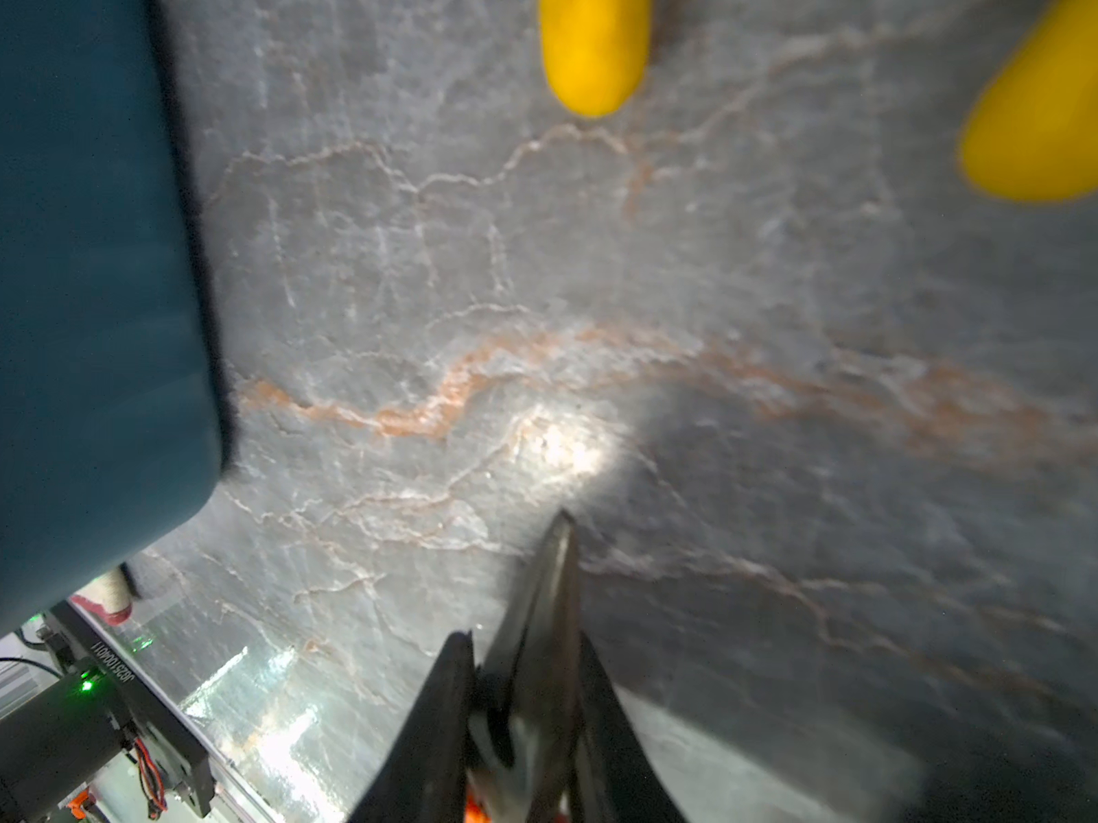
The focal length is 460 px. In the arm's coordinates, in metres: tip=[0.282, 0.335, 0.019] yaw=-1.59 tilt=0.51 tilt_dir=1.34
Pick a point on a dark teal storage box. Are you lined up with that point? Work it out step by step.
Dark teal storage box: at (35, 450)
Spot straight below the gripper: (514, 663)
Offset right in the image ≈ -0.087 m
Offset up in the image ≈ 0.039 m
Image right, in the arm's axes = (cos(yaw), sin(yaw)) = (cos(-1.59), sin(-1.59)) = (-0.019, -1.000)
Image up, in the arm's axes = (-sin(yaw), cos(yaw)) = (1.000, -0.019)
Move = offset right × image right + offset up × image up = -0.087 × (-0.019, -1.000) + 0.039 × (1.000, -0.019) = (0.041, 0.086) m
Goal = tip + move = (0.282, 0.335) + (0.041, 0.086) = (0.323, 0.421) m
Distance to move = √(0.041² + 0.086²) = 0.095 m
Lined up (within 0.02 m)? 0.095 ≥ 0.02, so no
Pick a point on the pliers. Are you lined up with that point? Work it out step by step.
Pliers: at (519, 724)
Spot straight below the gripper: (514, 663)
Offset right in the image ≈ 0.009 m
Offset up in the image ≈ 0.005 m (measured parallel to the ground, though from here the point appears below the landing spot)
Image right, in the arm's axes = (cos(yaw), sin(yaw)) = (cos(-1.59), sin(-1.59)) = (-0.019, -1.000)
Image up, in the arm's axes = (-sin(yaw), cos(yaw)) = (1.000, -0.019)
Move = offset right × image right + offset up × image up = 0.009 × (-0.019, -1.000) + 0.005 × (1.000, -0.019) = (0.005, -0.009) m
Goal = tip + move = (0.282, 0.335) + (0.005, -0.009) = (0.287, 0.326) m
Distance to move = √(0.005² + (-0.009)²) = 0.010 m
Lined up (within 0.02 m)? 0.010 < 0.02, so yes
